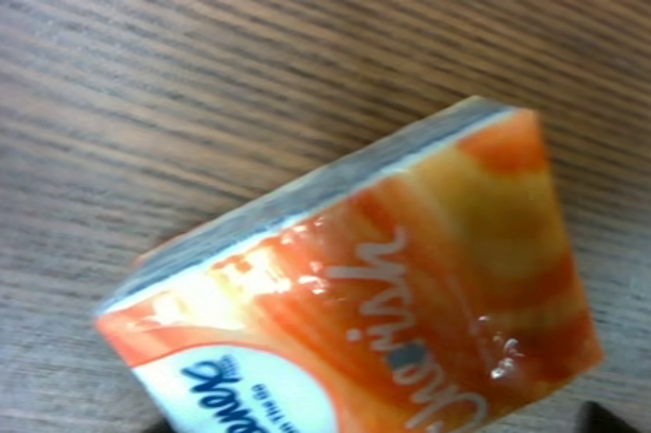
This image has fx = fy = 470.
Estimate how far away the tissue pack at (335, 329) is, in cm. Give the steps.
Actual size ≈ 6.9 cm
Edges: (164, 412), (561, 220)
Apparent size = sqrt((561 - 164)^2 + (412 - 220)^2) = 441 px
Depth = focal length * actual size / apparent size = 470 * 6.9 / 441 = 7.4 cm
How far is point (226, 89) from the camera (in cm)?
8.8
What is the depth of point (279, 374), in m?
0.073
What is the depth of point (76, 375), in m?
0.098
